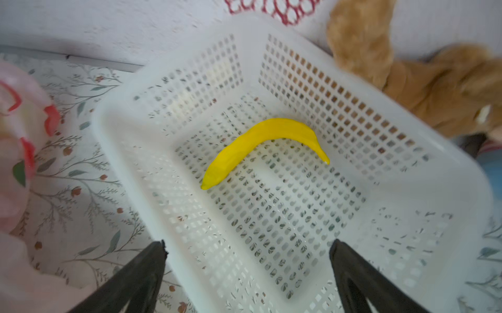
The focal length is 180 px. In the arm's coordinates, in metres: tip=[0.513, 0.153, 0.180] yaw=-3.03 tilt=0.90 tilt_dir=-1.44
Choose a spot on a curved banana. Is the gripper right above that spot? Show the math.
Curved banana: at (254, 137)
Where the gripper would land: (253, 246)
Offset right in the picture ≈ 0.003 m
Offset up in the picture ≈ 0.147 m
Picture right, in the arm's axes = (cos(yaw), sin(yaw)) = (cos(-3.03), sin(-3.03)) = (-0.994, -0.111)
Picture up, in the arm's axes = (-sin(yaw), cos(yaw)) = (0.111, -0.994)
Move = offset right * picture right + offset up * picture up = 0.003 * (-0.994, -0.111) + 0.147 * (0.111, -0.994) = (0.013, -0.146) m
New position = tip + move = (0.513, 0.153) + (0.013, -0.146) = (0.526, 0.007) m
Distance to move = sqrt(0.013^2 + (-0.146)^2) = 0.147 m
Lined up (within 0.02 m)? 0.147 >= 0.02, so no
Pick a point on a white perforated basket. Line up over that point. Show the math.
White perforated basket: at (189, 76)
Where the gripper would land: (253, 246)
Offset right in the picture ≈ -0.089 m
Offset up in the picture ≈ 0.207 m
Picture right, in the arm's axes = (cos(yaw), sin(yaw)) = (cos(-3.03), sin(-3.03)) = (-0.994, -0.111)
Picture up, in the arm's axes = (-sin(yaw), cos(yaw)) = (0.111, -0.994)
Move = offset right * picture right + offset up * picture up = -0.089 * (-0.994, -0.111) + 0.207 * (0.111, -0.994) = (0.111, -0.196) m
New position = tip + move = (0.513, 0.153) + (0.111, -0.196) = (0.624, -0.043) m
Distance to move = sqrt(0.111^2 + (-0.196)^2) = 0.225 m
Lined up to begin with (within 0.02 m)? 0.225 >= 0.02, so no
